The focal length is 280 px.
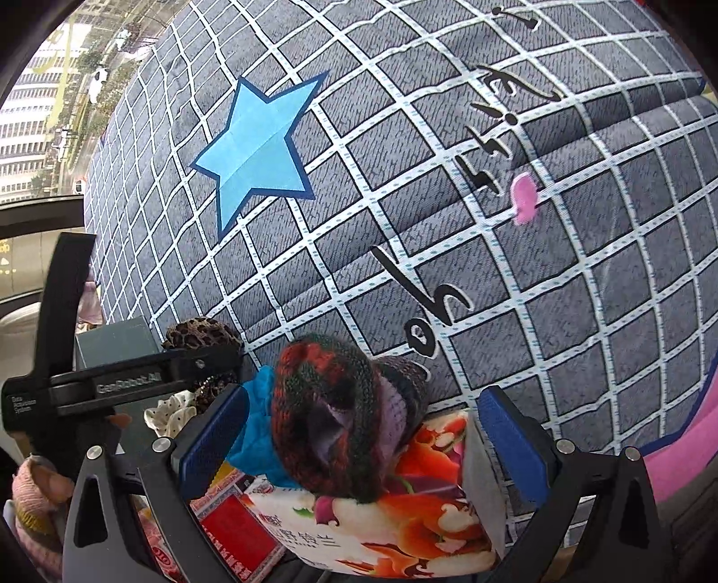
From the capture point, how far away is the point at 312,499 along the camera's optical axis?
0.387 ft

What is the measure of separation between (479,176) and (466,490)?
137 mm

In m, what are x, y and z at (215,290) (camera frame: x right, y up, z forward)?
(-0.113, 0.012, 0.192)

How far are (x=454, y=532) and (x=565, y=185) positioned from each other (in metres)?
0.165

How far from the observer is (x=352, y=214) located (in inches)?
5.46

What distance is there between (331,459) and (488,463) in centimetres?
10.1

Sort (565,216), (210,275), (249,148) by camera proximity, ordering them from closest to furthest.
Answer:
(565,216), (249,148), (210,275)

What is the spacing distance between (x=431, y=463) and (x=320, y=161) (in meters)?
0.165

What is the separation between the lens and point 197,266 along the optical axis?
19.7 centimetres

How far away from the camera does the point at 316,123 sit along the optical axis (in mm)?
137

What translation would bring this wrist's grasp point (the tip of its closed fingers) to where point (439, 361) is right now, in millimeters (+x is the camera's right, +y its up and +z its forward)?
(40, 8, 11)

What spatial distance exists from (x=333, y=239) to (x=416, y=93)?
94 mm

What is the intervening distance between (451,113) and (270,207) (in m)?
0.120

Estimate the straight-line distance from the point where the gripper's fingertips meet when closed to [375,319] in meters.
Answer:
0.035

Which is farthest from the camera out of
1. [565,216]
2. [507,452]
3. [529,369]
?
[529,369]

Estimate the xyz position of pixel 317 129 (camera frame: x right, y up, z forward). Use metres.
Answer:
(-0.026, 0.105, 0.138)

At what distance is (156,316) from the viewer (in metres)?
0.239

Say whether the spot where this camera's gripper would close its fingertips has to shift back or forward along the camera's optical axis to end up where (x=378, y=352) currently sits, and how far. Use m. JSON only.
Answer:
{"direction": "forward", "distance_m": 0.023}

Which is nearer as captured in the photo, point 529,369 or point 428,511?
point 428,511

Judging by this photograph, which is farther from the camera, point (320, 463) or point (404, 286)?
point (404, 286)

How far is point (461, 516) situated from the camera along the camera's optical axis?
0.272 feet

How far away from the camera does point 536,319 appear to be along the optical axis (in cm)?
11.7

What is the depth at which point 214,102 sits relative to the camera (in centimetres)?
16.0

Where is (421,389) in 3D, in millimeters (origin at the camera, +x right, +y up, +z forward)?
(29, -41, 130)

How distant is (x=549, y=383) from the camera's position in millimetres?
119

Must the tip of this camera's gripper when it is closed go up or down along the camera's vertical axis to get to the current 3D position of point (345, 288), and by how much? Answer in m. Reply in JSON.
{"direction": "up", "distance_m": 0.047}

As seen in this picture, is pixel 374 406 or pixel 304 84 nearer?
pixel 374 406
